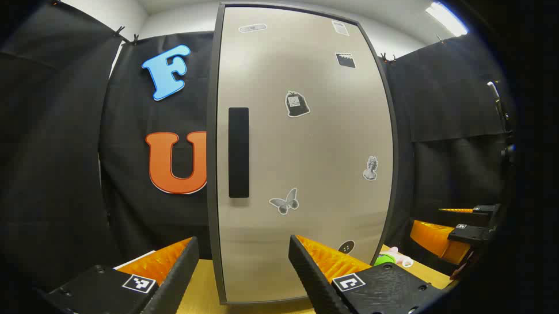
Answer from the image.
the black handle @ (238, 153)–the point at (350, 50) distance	35 centimeters
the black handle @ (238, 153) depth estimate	27 centimeters
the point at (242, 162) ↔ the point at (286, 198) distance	10 centimeters
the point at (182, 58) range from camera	68 centimeters
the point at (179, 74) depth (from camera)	68 centimeters
